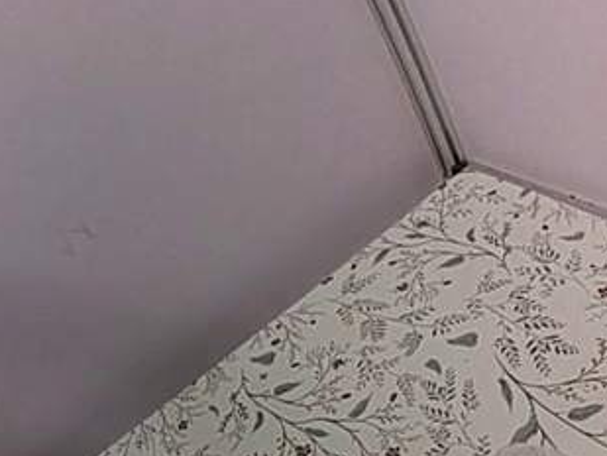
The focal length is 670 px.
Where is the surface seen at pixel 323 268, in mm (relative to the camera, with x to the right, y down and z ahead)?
(25, 51, 858)

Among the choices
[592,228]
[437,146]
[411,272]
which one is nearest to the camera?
[592,228]

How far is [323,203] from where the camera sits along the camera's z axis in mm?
831

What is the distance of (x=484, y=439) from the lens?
52.0cm

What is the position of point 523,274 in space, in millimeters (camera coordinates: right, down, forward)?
(222, 43, 652)

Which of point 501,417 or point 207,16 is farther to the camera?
point 207,16

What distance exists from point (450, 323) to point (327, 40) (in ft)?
1.17

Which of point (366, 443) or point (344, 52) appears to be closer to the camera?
point (366, 443)

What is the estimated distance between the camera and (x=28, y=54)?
2.006 ft

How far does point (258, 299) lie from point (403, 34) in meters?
0.37

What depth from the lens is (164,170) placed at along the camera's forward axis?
71.6cm

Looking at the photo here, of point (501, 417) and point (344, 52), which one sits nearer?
point (501, 417)

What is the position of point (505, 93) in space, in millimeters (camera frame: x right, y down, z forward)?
(227, -153, 725)

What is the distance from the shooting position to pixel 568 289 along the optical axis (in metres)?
0.61

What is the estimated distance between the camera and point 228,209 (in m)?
0.77

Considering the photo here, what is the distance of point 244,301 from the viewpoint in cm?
81.2

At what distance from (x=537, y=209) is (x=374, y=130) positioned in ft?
0.76

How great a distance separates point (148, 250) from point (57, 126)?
173mm

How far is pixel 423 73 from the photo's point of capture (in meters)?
0.83

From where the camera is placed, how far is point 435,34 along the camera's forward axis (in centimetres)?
76.4

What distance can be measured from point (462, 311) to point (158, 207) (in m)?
0.34

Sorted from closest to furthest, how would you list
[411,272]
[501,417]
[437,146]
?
1. [501,417]
2. [411,272]
3. [437,146]

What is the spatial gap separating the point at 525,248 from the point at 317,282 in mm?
284
